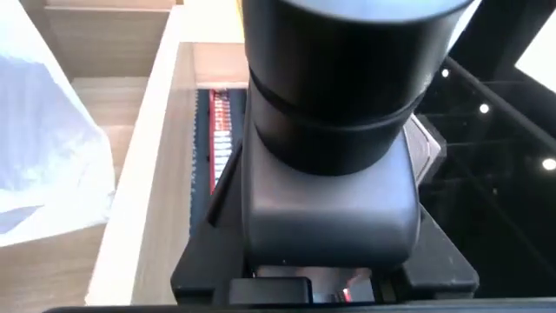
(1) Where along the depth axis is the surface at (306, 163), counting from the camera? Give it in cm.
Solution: Estimated at 6.6 cm.
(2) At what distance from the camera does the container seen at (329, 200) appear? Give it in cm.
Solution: Approximately 6.7 cm.
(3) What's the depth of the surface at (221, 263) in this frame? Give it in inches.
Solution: 2.8 in or so.
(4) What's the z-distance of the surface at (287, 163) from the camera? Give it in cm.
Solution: It's 6.9 cm away.
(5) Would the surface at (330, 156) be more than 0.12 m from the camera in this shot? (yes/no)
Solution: No.
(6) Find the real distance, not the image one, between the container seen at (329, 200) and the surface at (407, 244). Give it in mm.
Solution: Approximately 21 mm.
